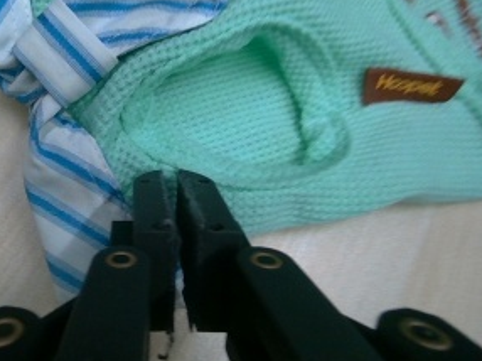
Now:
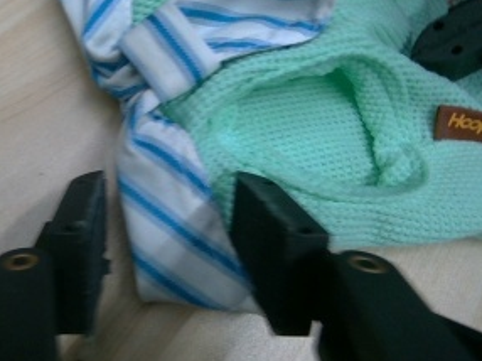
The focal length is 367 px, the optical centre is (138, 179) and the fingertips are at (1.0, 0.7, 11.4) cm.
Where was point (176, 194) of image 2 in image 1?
[88, 201]
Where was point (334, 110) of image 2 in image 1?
[259, 85]
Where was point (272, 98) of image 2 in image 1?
[191, 82]
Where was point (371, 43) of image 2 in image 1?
[279, 9]
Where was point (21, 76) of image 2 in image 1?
out of view
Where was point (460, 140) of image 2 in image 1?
[389, 102]
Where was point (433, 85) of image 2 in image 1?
[359, 48]
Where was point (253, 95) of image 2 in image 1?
[172, 81]
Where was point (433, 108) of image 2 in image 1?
[362, 71]
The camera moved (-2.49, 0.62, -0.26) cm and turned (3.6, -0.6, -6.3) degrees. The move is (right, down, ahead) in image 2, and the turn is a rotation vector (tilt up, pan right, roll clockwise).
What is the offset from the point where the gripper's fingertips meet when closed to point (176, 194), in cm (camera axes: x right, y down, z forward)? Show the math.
Match in image 1: (88, 201)
Lens distortion: small
Without the rotation = (88, 201) rotated by (-3.6, 0.6, 6.3) degrees = (88, 219)
Disparity in x = 88 − 176 = -88 px
Pixels from centre = 88 − 138 = -50 px
Depth = (focal length × move right − pixels from centre × move ahead) ÷ disparity = (367 × (-2.49) − (-50) × (-0.26)) ÷ (-88) = (-913.83 − 13) ÷ (-88) = -926.83 ÷ (-88) = 10.5 cm
Right of the camera = (x − centre x) × depth ÷ focal length = (176 − 138) × 10.5 ÷ 367 = 1.1 cm
Down from the camera = (y − centre y) × depth ÷ focal length = (194 − 179) × 10.5 ÷ 367 = 0.4 cm
Offset = (right, down, depth) − fingertips = (1.1, 0.4, 10.5) − (1.0, 0.7, 11.4) = (0.1, -0.3, -0.9) cm
Is that point where the fingertips would close? yes
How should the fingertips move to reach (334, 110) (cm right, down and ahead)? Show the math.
Match in image 1: (259, 85)
Lens distortion: small
Without the rotation = (259, 85) rotated by (-3.6, 0.6, 6.3) degrees = (270, 123)
Disparity in x = 270 − 334 = -64 px
Pixels from centre = 270 − 138 = 132 px
Depth = (focal length × move right − pixels from centre × move ahead) ÷ disparity = (367 × (-2.49) − 132 × (-0.26)) ÷ (-64) = (-913.83 − (-34.32)) ÷ (-64) = -879.51 ÷ (-64) = 13.7 cm
Right of the camera = (x − centre x) × depth ÷ focal length = (334 − 138) × 13.7 ÷ 367 = 7.3 cm
Down from the camera = (y − centre y) × depth ÷ focal length = (110 − 179) × 13.7 ÷ 367 = -2.6 cm
Offset = (right, down, depth) − fingertips = (7.3, -2.6, 13.7) − (1.0, 0.7, 11.4) = (6.3, -3.3, 2.3) cm
Is that point where the fingertips would close? no
